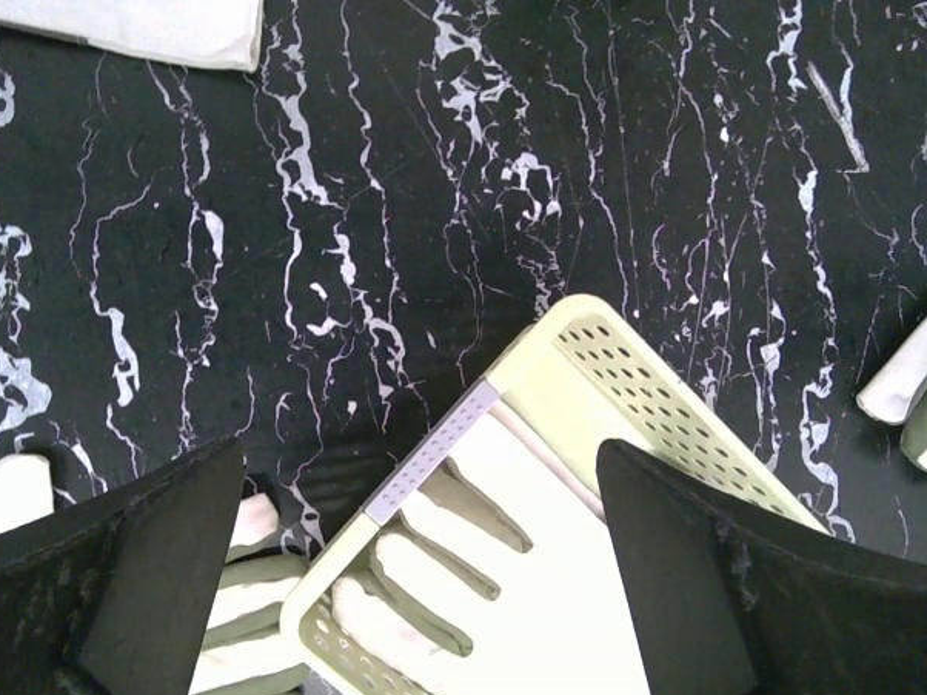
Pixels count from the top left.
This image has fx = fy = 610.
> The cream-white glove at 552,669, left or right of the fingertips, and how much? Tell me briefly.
About 75mm right, I think.
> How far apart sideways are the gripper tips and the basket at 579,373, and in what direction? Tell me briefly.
Should be 93mm right.
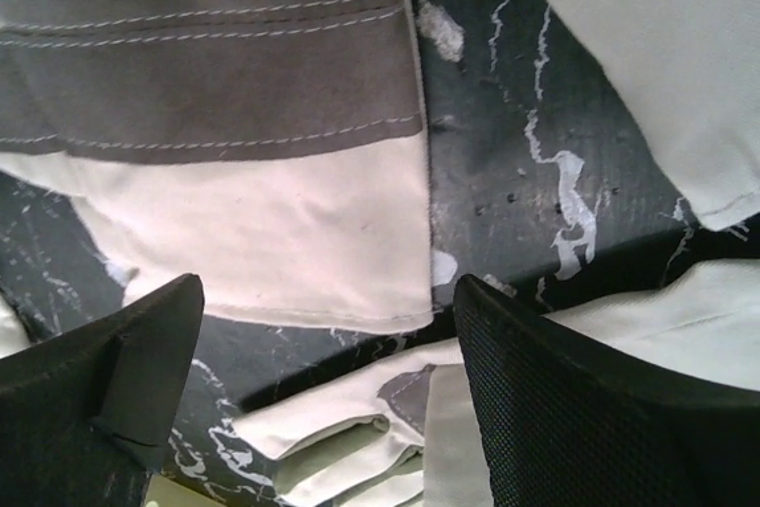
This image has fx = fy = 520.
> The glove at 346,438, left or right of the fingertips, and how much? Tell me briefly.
About 7mm right, I think.
